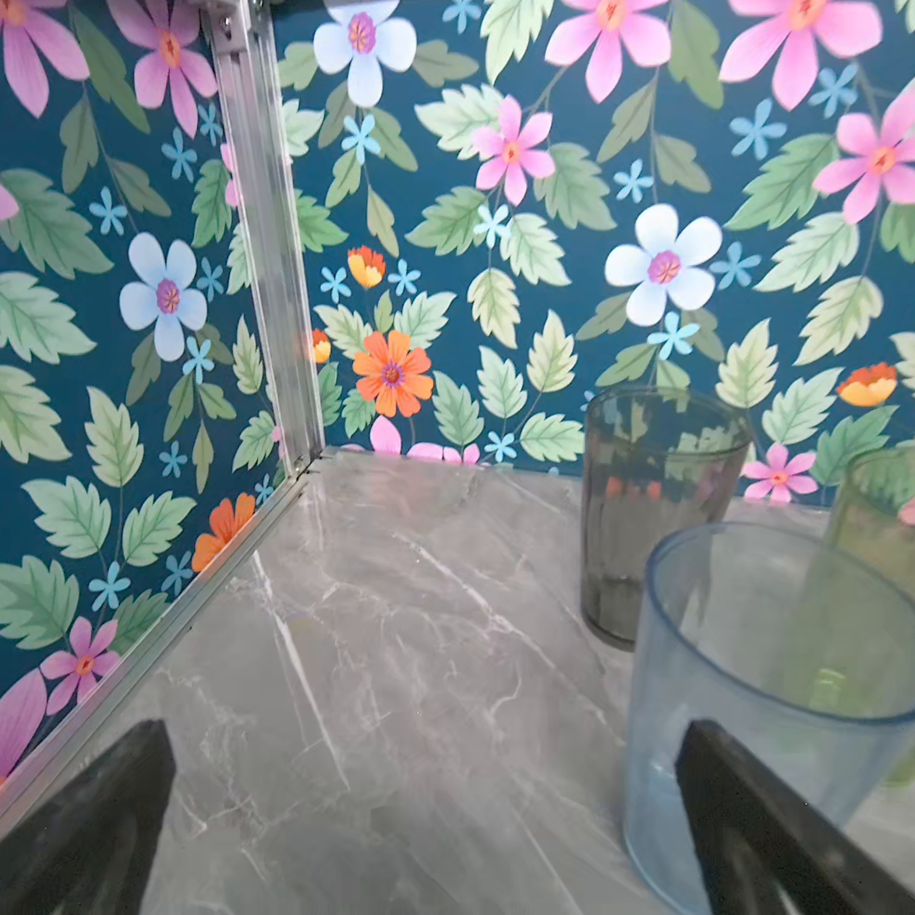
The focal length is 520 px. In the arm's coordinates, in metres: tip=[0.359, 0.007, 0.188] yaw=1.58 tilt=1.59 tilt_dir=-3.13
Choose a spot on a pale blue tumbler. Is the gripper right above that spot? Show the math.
Pale blue tumbler: at (836, 659)
Going straight down, the gripper lands: below the image
Gap right in the image ≈ 0.148 m
Gap up in the image ≈ 0.075 m
Image right, in the arm's axes = (cos(yaw), sin(yaw)) = (cos(1.58), sin(1.58)) = (-0.009, 1.000)
Image up, in the arm's axes = (-sin(yaw), cos(yaw)) = (-1.000, -0.009)
Move = gap right · image right + gap up · image up = 0.148 · (-0.009, 1.000) + 0.075 · (-1.000, -0.009) = (-0.076, 0.147) m
New position = tip + move = (0.359, 0.007) + (-0.076, 0.147) = (0.283, 0.154) m
Length of the move = √((-0.076)² + 0.147²) = 0.165 m
Lined up (within 0.02 m)? 0.165 ≥ 0.02, so no
